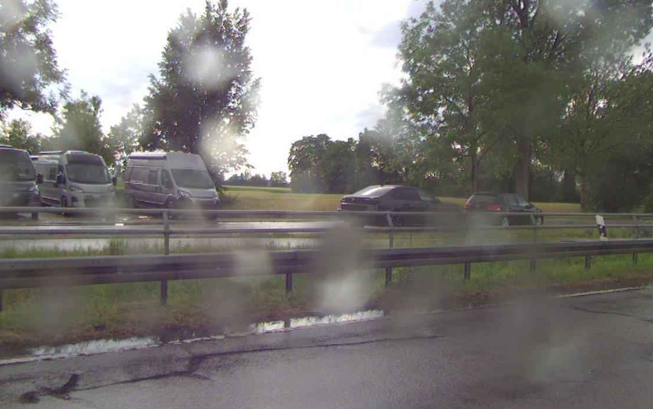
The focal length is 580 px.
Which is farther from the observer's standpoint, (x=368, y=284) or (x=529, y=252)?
(x=529, y=252)

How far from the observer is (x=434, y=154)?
36.4m

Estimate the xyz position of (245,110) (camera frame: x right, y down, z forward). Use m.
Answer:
(-5.09, -5.62, 35.67)

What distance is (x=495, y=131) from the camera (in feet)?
123

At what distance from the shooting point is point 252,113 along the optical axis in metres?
38.4

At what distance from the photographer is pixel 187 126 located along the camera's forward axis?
35089 mm

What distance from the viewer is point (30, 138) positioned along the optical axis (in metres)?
55.2

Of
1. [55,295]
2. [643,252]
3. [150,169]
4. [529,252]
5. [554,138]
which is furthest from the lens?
[554,138]

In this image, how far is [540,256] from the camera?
14096 millimetres

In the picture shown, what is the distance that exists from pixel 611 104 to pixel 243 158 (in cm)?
2813

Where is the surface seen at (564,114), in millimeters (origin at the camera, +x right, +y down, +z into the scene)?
(15854, -5863, 41168)

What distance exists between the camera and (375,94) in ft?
114

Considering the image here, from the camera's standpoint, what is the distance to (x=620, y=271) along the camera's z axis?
12.6 metres

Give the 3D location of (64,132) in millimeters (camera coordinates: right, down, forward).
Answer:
(-15499, -4077, 32470)

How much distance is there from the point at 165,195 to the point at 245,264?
16.1m

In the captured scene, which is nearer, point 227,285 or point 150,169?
point 227,285

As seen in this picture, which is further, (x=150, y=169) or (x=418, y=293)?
(x=150, y=169)

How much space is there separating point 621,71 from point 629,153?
9.68m

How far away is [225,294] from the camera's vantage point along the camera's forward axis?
321 inches

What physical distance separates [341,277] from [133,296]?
13.4 feet

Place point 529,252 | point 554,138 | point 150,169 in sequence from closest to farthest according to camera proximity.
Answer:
1. point 529,252
2. point 150,169
3. point 554,138

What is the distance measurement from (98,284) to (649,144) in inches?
2110

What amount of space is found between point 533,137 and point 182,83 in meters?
23.8
